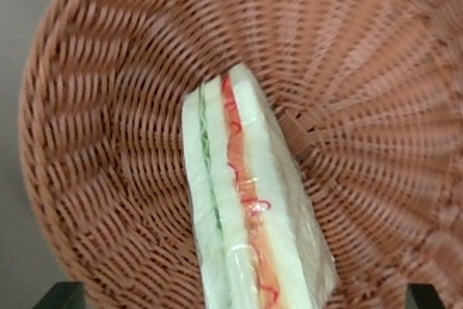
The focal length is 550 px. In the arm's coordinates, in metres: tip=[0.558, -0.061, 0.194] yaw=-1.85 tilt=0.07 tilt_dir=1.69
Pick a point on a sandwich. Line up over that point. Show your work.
Sandwich: at (250, 221)
Spot straight below the gripper: (277, 178)
Offset right in the image ~ -0.013 m
Offset up in the image ~ -0.016 m
Image right, in the arm's axes = (cos(yaw), sin(yaw)) = (cos(-1.85), sin(-1.85)) = (-0.276, -0.961)
Image up, in the arm's axes = (-sin(yaw), cos(yaw)) = (0.961, -0.276)
Move = offset right * image right + offset up * image up = -0.013 * (-0.276, -0.961) + (-0.016) * (0.961, -0.276) = (-0.012, 0.017) m
New position = tip + move = (0.558, -0.061) + (-0.012, 0.017) = (0.546, -0.044) m
Distance to move = sqrt((-0.012)**2 + 0.017**2) = 0.021 m
Lined up already (within 0.02 m)? 0.021 >= 0.02, so no
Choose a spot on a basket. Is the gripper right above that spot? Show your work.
Basket: at (427, 25)
Spot straight below the gripper: (277, 178)
Offset right in the image ~ 0.083 m
Offset up in the image ~ 0.074 m
Image right, in the arm's axes = (cos(yaw), sin(yaw)) = (cos(-1.85), sin(-1.85)) = (-0.276, -0.961)
Image up, in the arm's axes = (-sin(yaw), cos(yaw)) = (0.961, -0.276)
Move = offset right * image right + offset up * image up = 0.083 * (-0.276, -0.961) + 0.074 * (0.961, -0.276) = (0.048, -0.100) m
New position = tip + move = (0.558, -0.061) + (0.048, -0.100) = (0.606, -0.161) m
Distance to move = sqrt(0.048**2 + (-0.100)**2) = 0.111 m
Lined up (within 0.02 m)? 0.111 >= 0.02, so no
